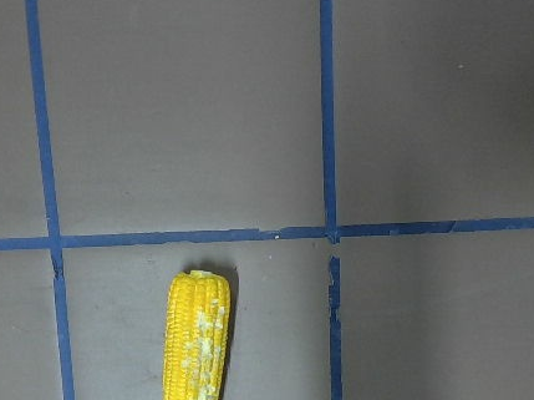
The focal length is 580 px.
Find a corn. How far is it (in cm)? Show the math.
Pixel: (196, 374)
Edges: (163, 374), (223, 378)
Size in the image = sqrt((223 - 163)^2 + (378 - 374)^2) = 60 px
Real size: about 5.0 cm
Distance from the camera = focal length * real size / size in the image = 580 * 5.0 / 60 = 48.3 cm
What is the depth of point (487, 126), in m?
0.48
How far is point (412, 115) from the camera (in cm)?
48.1
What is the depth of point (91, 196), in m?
0.49
